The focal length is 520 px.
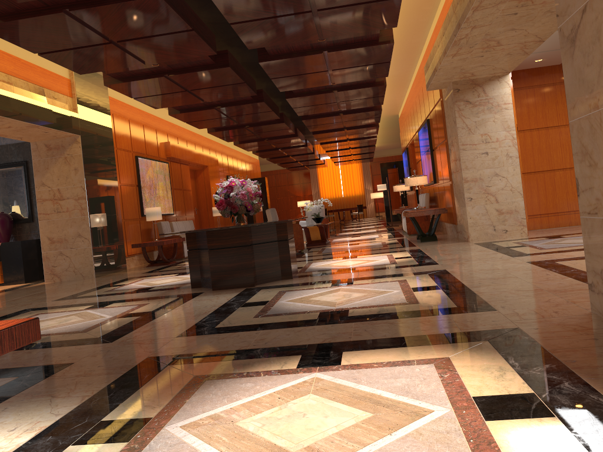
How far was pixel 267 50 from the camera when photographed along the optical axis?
26.6 feet

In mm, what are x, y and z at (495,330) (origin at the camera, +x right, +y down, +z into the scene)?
(1140, 737, 3067)

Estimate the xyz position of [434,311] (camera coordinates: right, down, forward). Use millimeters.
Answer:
(955, 767, 3754)

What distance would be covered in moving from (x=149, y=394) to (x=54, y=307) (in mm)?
4329

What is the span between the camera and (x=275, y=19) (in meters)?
6.62

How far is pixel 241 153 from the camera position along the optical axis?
23824 mm

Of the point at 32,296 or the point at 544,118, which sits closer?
the point at 32,296

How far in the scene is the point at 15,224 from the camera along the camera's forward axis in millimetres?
11271

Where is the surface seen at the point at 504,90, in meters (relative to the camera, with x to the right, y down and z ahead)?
(3.40, -1.92, 8.74)

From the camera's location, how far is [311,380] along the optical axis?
2.53m

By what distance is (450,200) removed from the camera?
10.0 metres

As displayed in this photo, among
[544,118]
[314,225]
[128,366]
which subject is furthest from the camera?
[314,225]

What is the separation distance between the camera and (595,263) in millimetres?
3126

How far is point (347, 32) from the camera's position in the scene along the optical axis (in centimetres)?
741

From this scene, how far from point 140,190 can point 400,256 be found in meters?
7.12

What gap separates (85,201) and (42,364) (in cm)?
700

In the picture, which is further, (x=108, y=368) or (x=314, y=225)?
(x=314, y=225)

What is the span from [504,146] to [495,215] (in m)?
1.16

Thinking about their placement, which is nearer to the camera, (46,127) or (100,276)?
(46,127)

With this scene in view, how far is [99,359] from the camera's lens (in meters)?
3.43

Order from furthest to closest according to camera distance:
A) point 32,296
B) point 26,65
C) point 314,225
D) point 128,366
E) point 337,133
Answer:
point 337,133
point 314,225
point 26,65
point 32,296
point 128,366

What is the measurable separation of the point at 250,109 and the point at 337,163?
17462mm

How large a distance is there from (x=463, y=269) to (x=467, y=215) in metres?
3.35
